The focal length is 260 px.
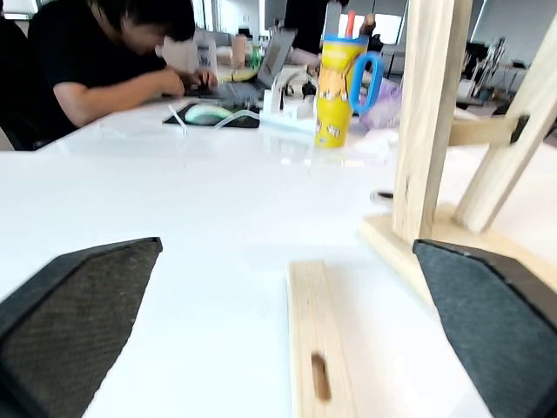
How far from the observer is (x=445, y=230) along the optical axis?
292 mm

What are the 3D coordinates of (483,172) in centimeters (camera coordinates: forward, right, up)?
(26.7, 20.1, 5.5)

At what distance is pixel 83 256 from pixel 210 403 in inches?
5.55

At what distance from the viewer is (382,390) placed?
178 millimetres

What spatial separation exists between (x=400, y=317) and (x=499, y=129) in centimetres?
18.4

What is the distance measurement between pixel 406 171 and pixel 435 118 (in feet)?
0.171

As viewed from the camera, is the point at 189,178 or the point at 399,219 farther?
the point at 189,178

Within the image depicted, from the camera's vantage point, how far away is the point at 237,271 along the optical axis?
255 mm

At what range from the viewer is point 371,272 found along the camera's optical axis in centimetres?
26.7

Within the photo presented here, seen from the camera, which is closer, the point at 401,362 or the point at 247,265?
the point at 401,362

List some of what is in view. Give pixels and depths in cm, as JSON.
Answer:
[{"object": "loose leg", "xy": [318, 357], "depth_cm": 17.3}]

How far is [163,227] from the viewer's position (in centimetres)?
30.6

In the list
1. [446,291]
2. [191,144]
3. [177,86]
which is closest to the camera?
[446,291]

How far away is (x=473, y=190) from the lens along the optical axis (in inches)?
11.10

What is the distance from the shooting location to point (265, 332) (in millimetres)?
203

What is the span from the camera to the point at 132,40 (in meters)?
0.824

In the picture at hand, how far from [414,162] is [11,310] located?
250mm

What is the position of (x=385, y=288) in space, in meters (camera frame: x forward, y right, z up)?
(0.251, 0.096, -0.058)
